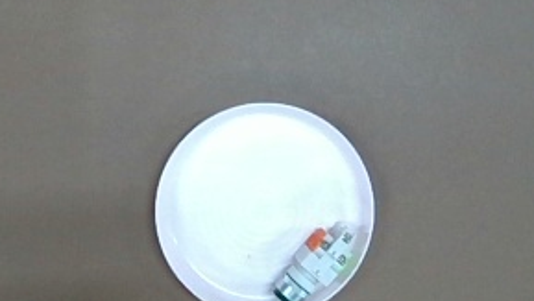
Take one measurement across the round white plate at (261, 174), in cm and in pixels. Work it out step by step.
Actual size: about 18.5 cm
Edge pixels: (156, 211), (374, 211)
Size in the image = 374 - 156 = 218 px
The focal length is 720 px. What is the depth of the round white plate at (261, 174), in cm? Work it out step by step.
Depth = focal length * actual size / size in the image = 720 * 18.5 / 218 = 61.1 cm
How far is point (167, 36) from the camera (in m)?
0.61
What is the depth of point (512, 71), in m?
0.61
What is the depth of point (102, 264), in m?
0.62
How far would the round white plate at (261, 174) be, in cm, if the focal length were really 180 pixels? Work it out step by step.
Depth = focal length * actual size / size in the image = 180 * 18.5 / 218 = 15.3 cm
